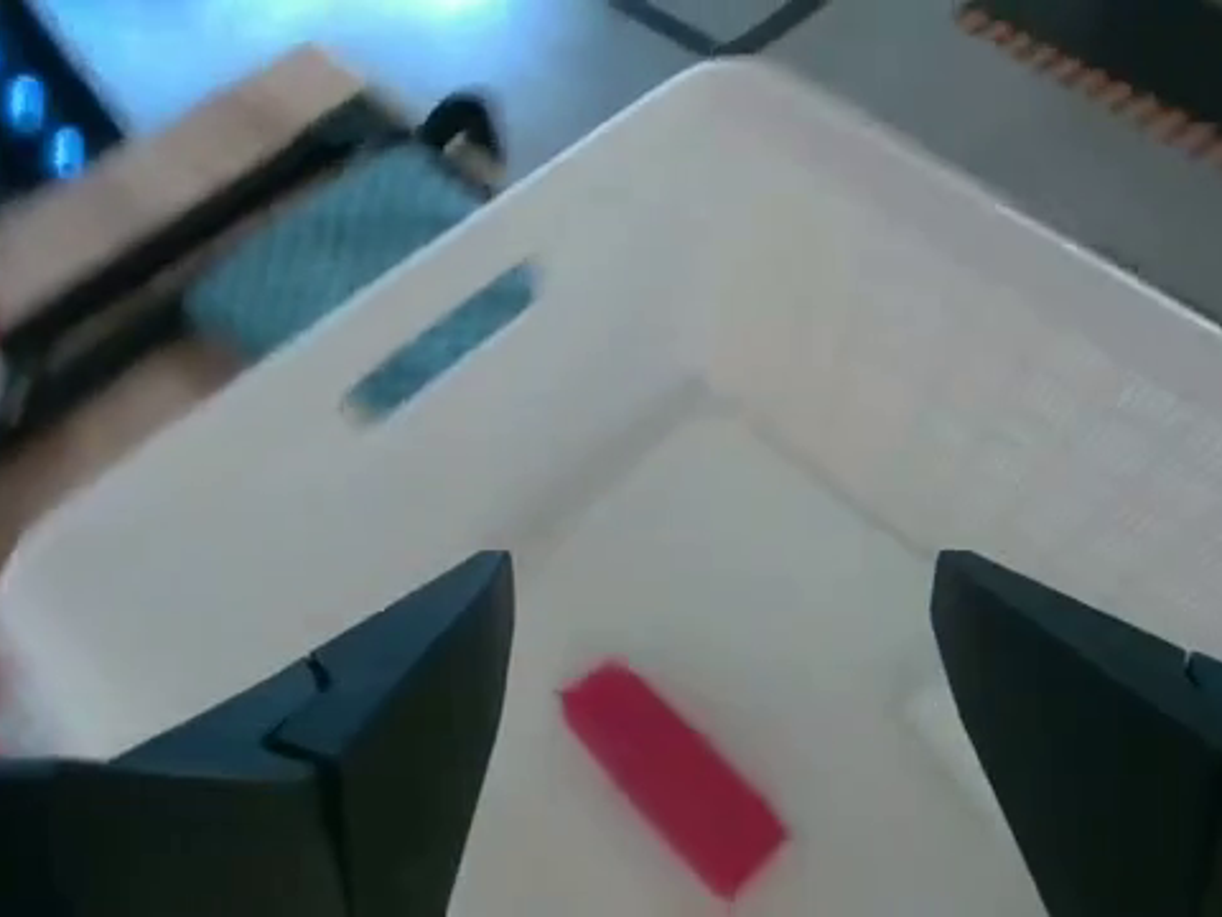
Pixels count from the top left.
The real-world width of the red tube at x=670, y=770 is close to 4.3 cm.
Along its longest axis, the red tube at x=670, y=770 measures 11.4 cm.
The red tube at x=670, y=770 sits 36.5 cm from the camera.
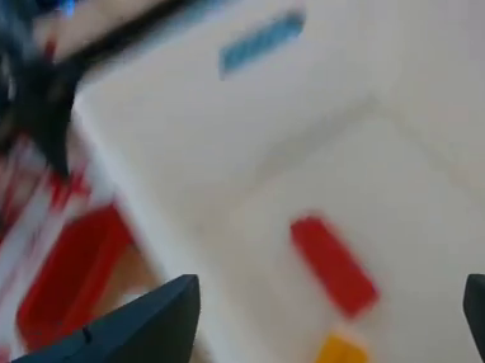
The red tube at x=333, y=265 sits 40.5 cm from the camera.
